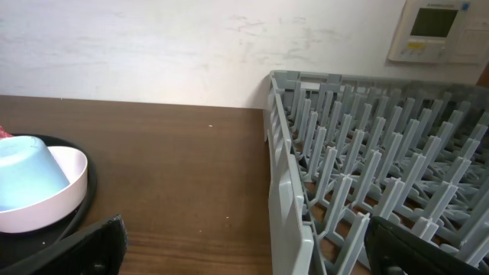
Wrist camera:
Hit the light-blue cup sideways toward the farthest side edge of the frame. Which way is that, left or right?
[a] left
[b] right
b
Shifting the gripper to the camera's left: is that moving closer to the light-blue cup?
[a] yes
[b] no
a
